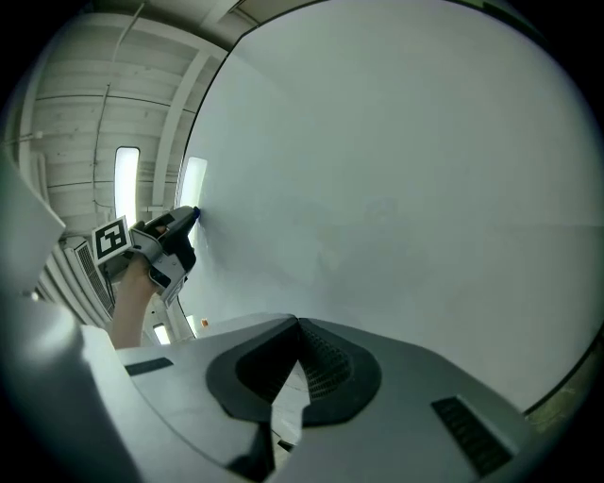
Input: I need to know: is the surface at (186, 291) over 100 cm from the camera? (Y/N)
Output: N
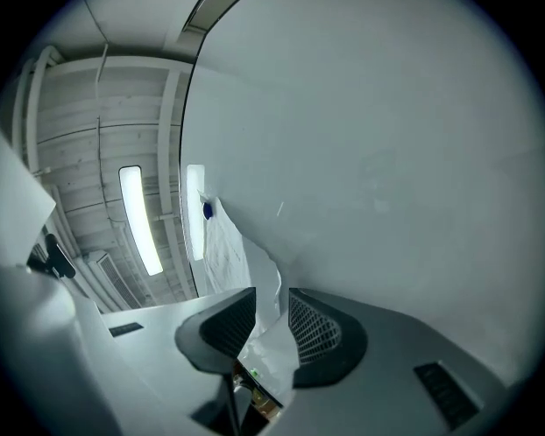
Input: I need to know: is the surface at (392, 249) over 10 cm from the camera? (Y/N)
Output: N
